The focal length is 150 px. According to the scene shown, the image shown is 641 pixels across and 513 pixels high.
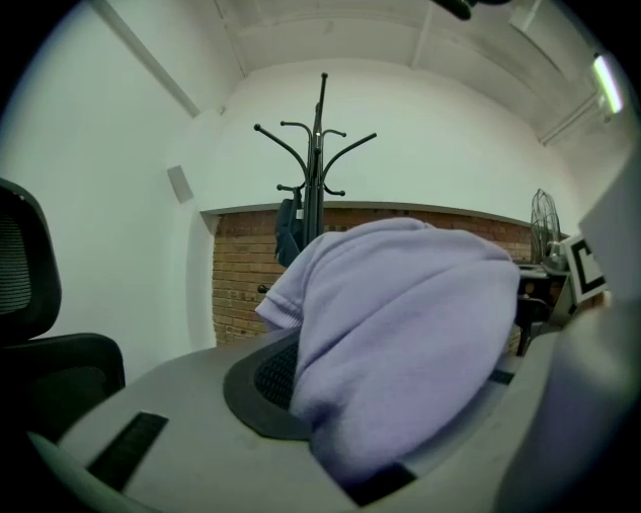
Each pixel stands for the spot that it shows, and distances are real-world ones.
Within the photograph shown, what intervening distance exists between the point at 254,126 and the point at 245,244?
0.68 metres

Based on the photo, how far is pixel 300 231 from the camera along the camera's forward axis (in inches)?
16.57

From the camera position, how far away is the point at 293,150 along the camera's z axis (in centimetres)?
39.5

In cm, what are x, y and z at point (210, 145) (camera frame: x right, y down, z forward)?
(-76.6, -76.3, 77.9)

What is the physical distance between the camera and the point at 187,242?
0.71 metres

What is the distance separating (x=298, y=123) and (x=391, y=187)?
51.1 centimetres

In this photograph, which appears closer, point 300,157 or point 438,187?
point 300,157

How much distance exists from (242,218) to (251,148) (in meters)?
0.44

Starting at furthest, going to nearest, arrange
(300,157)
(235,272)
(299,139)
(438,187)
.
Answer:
(235,272), (299,139), (438,187), (300,157)

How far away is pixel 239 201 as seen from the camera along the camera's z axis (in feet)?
2.43

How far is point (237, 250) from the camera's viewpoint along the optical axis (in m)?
0.88

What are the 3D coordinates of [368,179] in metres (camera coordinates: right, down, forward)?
(0.235, -0.379, 0.689)

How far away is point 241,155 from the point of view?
0.76m

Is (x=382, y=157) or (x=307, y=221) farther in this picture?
(x=382, y=157)

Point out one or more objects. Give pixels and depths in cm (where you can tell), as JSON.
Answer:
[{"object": "cloth", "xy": [401, 341]}, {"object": "coat rack", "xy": [318, 159], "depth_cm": 32.3}]

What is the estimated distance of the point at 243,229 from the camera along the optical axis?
2.923ft

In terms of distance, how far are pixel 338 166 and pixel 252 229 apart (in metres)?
0.61

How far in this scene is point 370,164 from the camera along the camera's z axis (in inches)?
27.26
